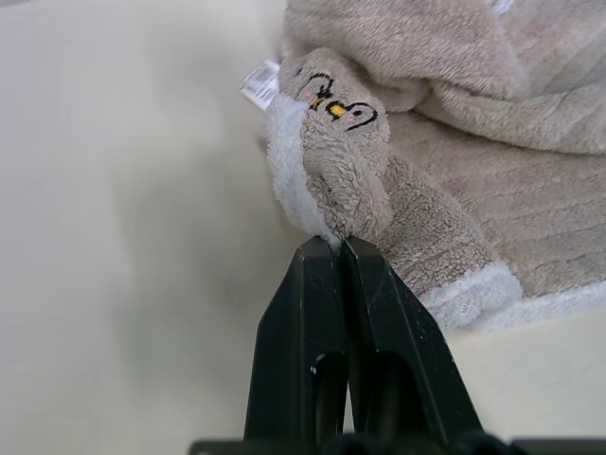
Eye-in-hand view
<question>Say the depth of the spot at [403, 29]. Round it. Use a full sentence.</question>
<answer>From the viewpoint of this photo, the spot at [403, 29] is 5 inches away.</answer>
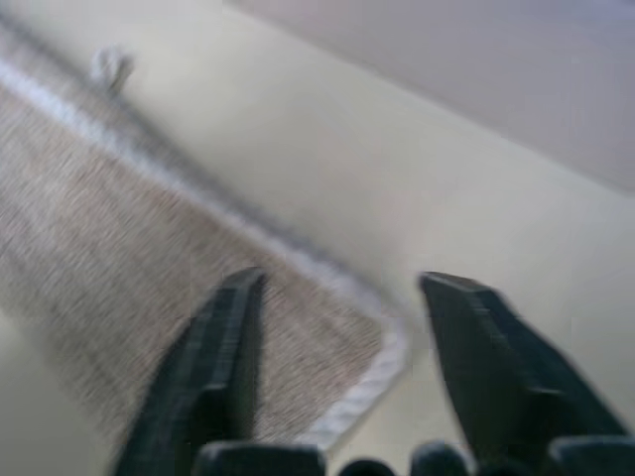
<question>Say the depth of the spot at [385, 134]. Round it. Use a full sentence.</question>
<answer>From the viewpoint of this photo, the spot at [385, 134] is 8 inches away.</answer>
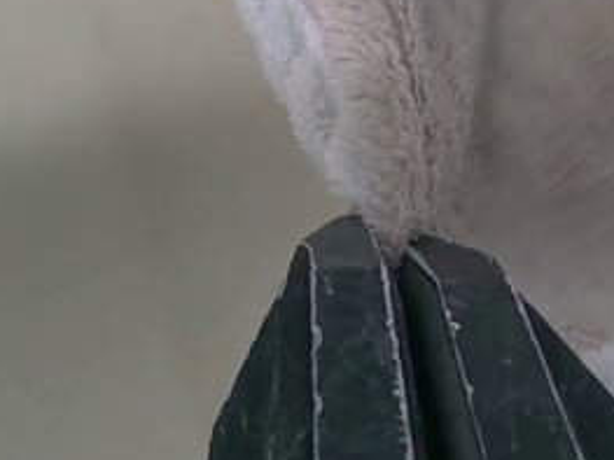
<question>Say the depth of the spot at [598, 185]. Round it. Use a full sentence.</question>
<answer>From the viewpoint of this photo, the spot at [598, 185] is 4 inches away.</answer>
